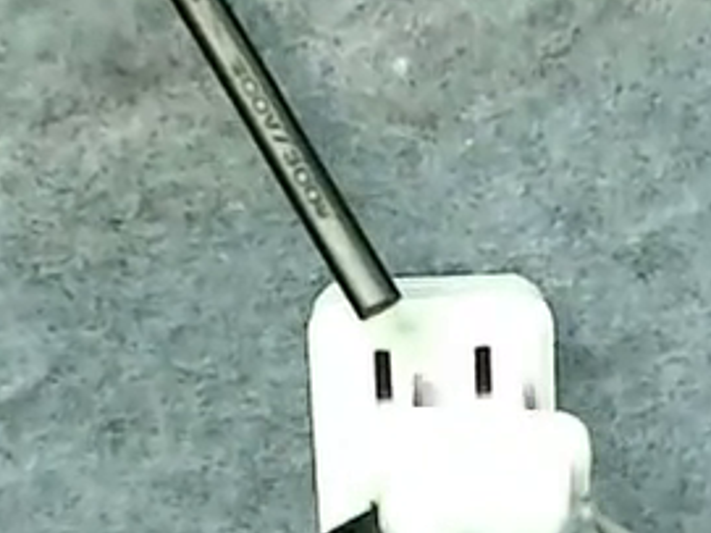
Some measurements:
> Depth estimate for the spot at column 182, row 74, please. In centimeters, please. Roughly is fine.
16 centimeters
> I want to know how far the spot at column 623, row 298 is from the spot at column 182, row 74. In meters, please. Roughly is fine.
0.06 meters
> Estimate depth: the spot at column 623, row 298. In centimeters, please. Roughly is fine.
16 centimeters
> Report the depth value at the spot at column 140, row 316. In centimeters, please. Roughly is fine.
16 centimeters
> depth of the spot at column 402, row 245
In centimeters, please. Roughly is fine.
16 centimeters
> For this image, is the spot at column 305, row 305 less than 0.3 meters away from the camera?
Yes
